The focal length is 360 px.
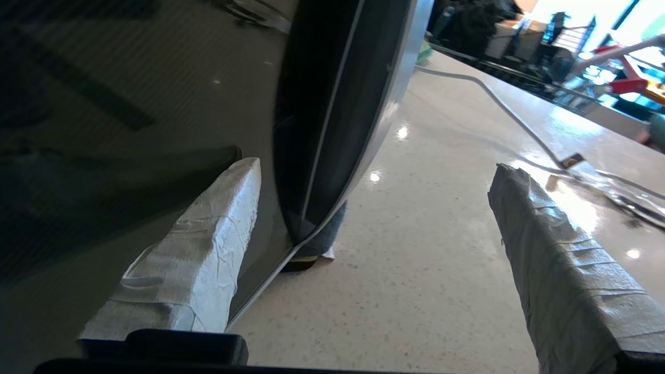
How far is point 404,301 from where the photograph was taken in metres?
0.29

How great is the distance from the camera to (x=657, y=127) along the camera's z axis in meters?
1.87

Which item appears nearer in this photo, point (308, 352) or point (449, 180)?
point (308, 352)

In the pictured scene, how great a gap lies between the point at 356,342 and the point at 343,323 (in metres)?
0.02

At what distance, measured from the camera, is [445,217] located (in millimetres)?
387

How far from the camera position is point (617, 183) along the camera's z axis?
0.55 m

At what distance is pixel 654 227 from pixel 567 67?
770 millimetres

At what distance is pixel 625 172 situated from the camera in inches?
23.51

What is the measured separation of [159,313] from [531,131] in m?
0.62

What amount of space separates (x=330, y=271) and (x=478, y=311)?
0.14 metres

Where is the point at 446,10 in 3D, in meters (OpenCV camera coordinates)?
(0.392, -0.611, 1.217)

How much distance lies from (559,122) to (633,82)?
0.53m

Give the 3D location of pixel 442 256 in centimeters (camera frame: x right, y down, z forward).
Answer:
(10.7, 6.8, 34.3)

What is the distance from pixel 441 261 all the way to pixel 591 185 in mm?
353

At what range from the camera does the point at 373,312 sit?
279 mm

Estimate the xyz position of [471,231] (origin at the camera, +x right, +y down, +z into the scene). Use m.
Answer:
(0.151, 0.048, 0.382)

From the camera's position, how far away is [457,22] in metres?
1.21

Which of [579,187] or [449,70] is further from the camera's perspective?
[449,70]

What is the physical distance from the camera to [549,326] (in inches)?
3.39

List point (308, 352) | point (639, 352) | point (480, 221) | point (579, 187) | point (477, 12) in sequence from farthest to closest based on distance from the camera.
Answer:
point (477, 12) → point (579, 187) → point (480, 221) → point (308, 352) → point (639, 352)

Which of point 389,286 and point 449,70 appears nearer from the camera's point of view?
point 389,286

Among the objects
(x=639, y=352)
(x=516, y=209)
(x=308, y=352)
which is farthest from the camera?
(x=308, y=352)

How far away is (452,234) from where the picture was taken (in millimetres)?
370
